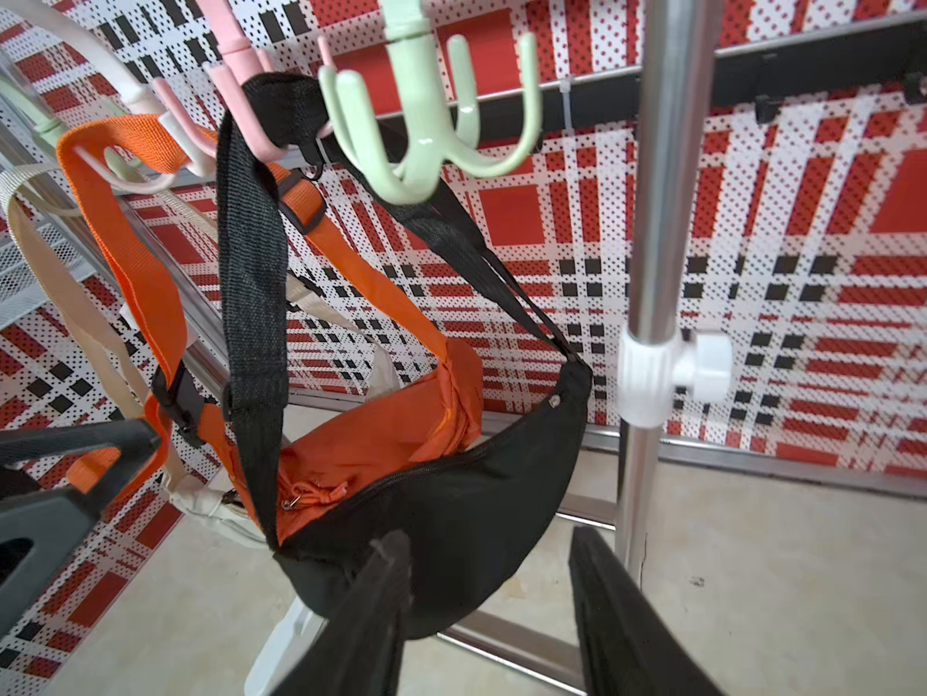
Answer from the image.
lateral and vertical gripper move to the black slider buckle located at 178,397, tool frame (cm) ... left by 22.5, then down by 7.1
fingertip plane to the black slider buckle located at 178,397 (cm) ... 17.1
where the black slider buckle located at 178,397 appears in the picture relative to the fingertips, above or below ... above
